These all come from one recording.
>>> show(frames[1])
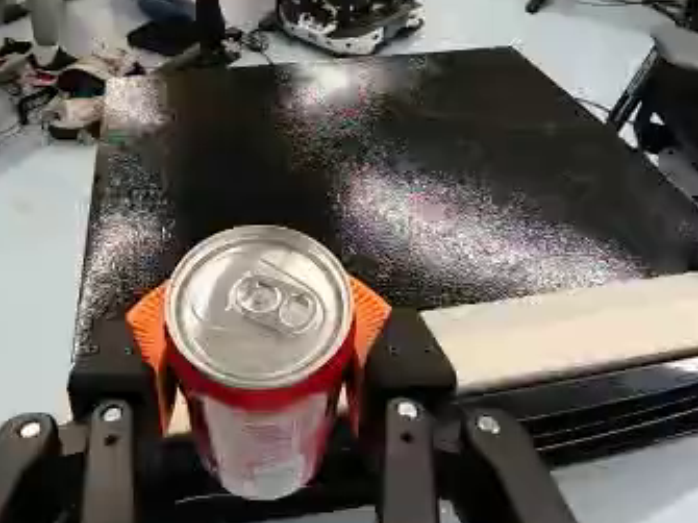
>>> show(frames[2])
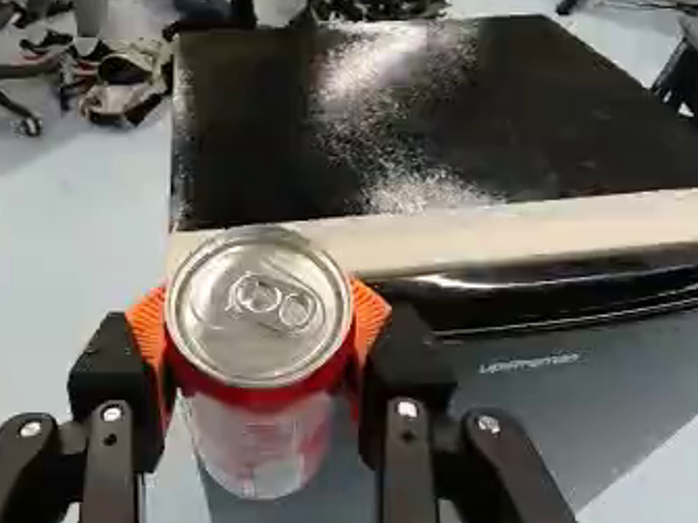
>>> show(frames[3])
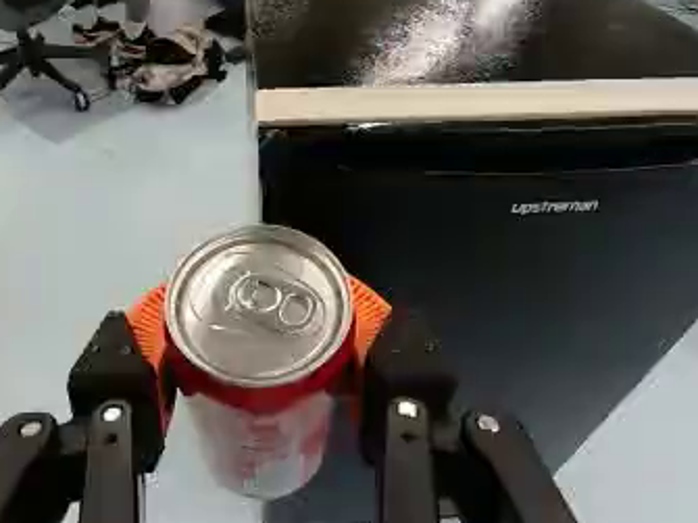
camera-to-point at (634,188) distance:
0.435 m.
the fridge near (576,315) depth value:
0.557 m.
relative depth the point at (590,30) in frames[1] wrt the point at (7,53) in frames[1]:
0.849 m.
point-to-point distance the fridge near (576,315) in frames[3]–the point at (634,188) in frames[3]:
0.166 m.
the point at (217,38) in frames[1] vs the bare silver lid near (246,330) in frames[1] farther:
The point at (217,38) in frames[1].
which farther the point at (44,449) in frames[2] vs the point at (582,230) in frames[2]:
The point at (582,230) in frames[2].
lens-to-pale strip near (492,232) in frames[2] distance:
0.358 m.
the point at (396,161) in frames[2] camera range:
0.406 m.
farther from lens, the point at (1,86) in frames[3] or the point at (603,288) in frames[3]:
The point at (1,86) in frames[3].
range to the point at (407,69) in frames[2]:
0.521 m.
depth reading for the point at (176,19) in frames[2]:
2.531 m.
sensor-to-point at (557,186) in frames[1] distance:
0.428 m.
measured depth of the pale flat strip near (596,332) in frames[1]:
0.333 m.
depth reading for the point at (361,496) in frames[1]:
0.268 m.
